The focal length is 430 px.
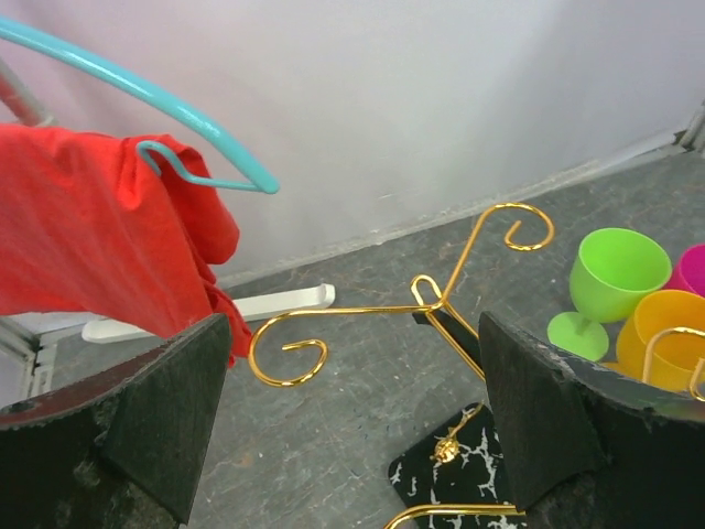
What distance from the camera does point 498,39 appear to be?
499 millimetres

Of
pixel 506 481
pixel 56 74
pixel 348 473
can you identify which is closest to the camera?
pixel 56 74

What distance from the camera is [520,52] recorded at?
521mm

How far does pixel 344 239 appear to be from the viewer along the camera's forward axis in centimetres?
67.8

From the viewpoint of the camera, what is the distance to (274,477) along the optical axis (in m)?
0.50

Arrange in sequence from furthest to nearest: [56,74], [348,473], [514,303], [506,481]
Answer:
[514,303], [348,473], [506,481], [56,74]

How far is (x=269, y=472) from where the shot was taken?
50.3cm

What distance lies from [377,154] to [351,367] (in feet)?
0.93

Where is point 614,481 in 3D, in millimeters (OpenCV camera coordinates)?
(42, 36, 70)

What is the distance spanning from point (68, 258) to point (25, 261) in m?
0.05

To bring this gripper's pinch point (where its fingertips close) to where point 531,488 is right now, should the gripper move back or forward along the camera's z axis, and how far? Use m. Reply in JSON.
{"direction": "back", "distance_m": 0.046}

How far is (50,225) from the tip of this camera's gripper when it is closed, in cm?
27.0

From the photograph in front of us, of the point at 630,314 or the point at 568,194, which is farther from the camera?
the point at 568,194

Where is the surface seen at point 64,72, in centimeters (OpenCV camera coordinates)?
(-28.1, -18.3, 40.5)

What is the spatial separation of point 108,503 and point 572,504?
0.287ft

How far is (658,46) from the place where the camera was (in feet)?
1.94

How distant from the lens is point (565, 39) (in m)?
0.53

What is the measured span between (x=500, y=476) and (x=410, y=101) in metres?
0.44

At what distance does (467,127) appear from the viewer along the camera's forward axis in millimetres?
581

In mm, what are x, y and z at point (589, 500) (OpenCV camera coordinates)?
(42, 43, 78)

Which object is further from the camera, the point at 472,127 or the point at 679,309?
the point at 472,127

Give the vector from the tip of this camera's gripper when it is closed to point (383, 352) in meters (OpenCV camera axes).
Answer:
(0.036, 0.100, 0.431)

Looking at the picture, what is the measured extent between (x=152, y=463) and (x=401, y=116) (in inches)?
20.10

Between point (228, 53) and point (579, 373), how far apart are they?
1.468ft

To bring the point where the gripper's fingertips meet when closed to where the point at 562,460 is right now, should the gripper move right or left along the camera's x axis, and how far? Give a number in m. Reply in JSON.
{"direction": "right", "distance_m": 0.044}

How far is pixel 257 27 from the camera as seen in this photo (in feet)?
1.37

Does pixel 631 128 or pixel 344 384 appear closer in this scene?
pixel 344 384
